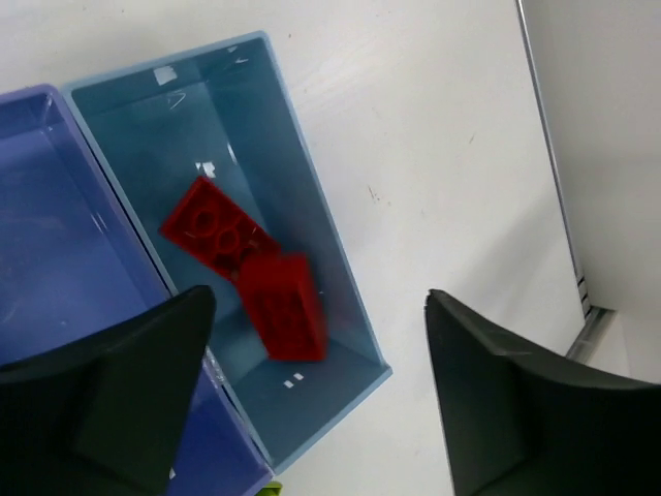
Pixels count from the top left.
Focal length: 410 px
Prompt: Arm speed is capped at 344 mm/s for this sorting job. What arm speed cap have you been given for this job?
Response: 344 mm/s

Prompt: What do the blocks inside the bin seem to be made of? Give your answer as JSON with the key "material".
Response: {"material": "plastic"}

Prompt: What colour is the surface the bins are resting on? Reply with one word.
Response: White

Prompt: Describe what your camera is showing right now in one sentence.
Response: Two red toy-style blocks lie in a teal-blue bin beside a darker blue bin on a white surface, with dark gripper fingers at the bottom of the view.

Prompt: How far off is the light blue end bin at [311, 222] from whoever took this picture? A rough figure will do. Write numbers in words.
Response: nineteen centimetres

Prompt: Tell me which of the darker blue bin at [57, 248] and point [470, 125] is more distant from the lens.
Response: point [470, 125]

